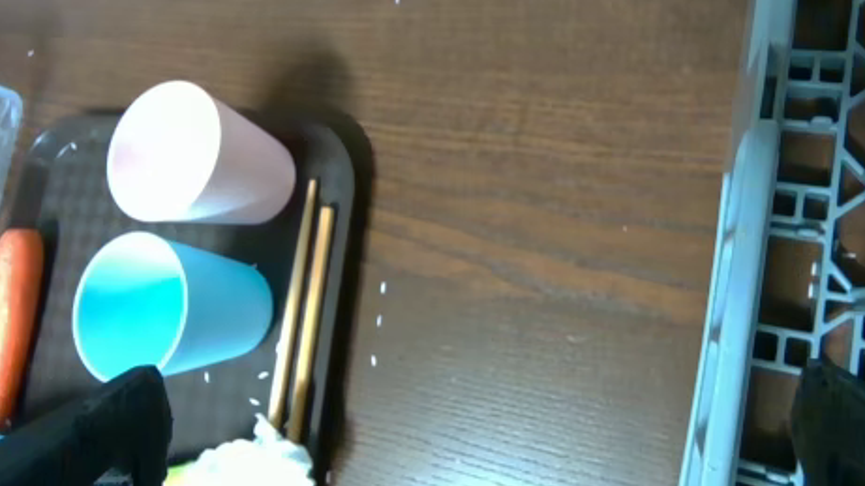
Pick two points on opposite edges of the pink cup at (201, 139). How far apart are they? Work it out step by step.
Actual size ≈ 6.9 cm
Opposite edges: (200, 220), (203, 90)
Size in the image = √((203 − 200)² + (220 − 90)²) = 130 px
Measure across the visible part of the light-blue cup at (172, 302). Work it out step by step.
Actual size ≈ 6.6 cm
Opposite edges: (172, 243), (172, 374)
Size in the image = 374 − 243 = 131 px
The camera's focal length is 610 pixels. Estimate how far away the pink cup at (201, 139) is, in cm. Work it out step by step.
Depth = focal length × actual size ÷ size in the image = 610 × 6.9 ÷ 130 = 32.4 cm
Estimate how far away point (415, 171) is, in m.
0.370
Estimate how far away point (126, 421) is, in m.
0.078
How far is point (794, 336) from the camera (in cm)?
27.1
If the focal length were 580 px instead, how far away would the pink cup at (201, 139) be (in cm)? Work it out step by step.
Depth = focal length × actual size ÷ size in the image = 580 × 6.9 ÷ 130 = 30.8 cm
